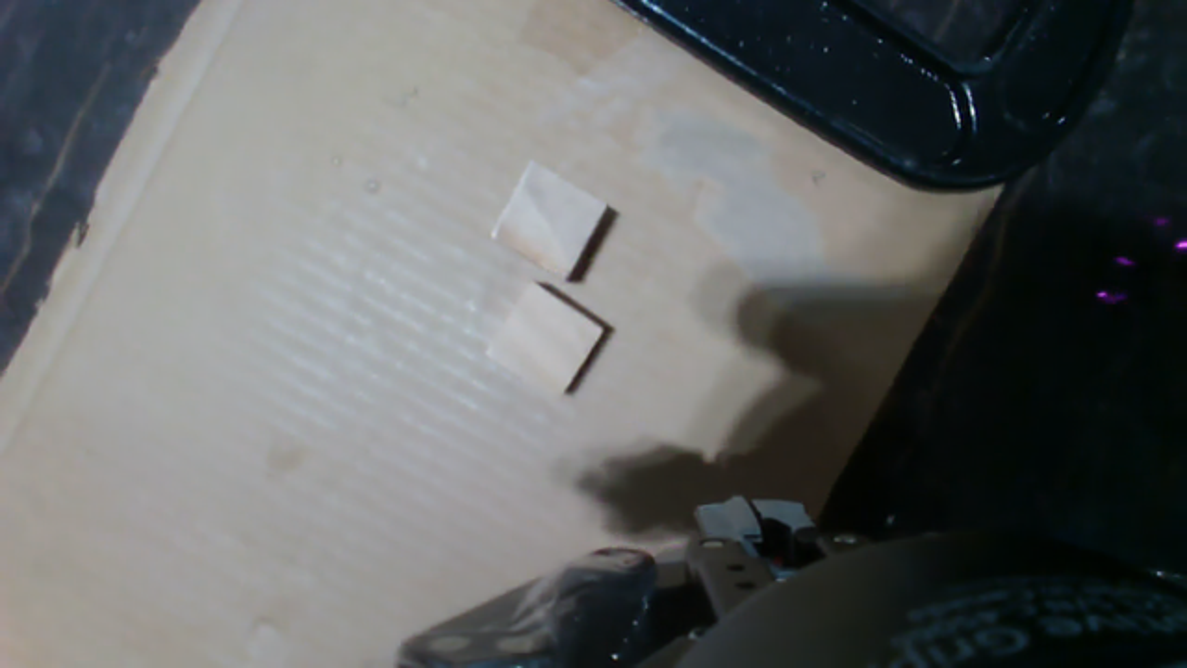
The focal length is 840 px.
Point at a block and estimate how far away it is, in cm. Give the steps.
Pixel: (549, 219)
Endpoints: (511, 199), (588, 243)
Size in the image = √((588 - 511)² + (243 - 199)²) = 89 px
True size ≈ 3.0 cm
Distance from the camera = focal length · true size / size in the image = 840 · 3.0 / 89 = 28.3 cm
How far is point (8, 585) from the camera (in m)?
0.308
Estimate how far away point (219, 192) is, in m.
0.308
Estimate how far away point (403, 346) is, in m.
0.312
